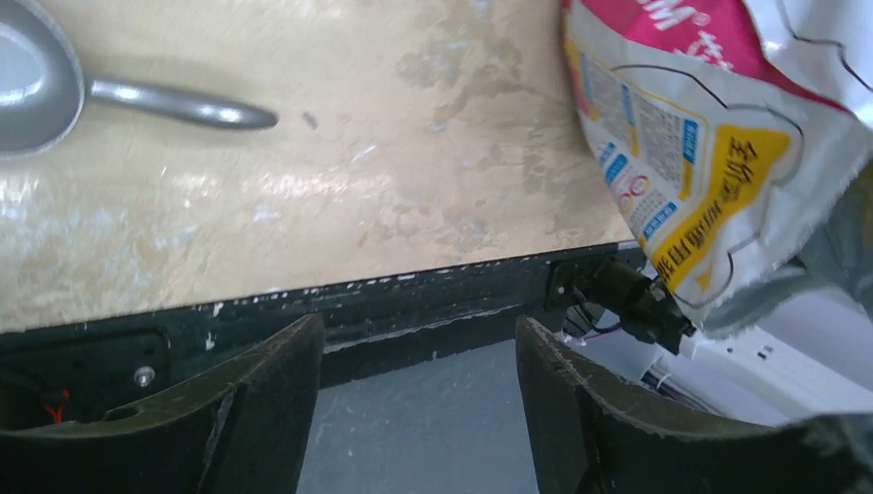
How far does the metal scoop sit to either side of the jaws (cm)? Tell me briefly.

Roughly 21.0 cm to the left for the metal scoop.

What's the remaining forward stroke to the metal scoop (cm)? Tell me briefly.

14.6 cm in the pointing direction.

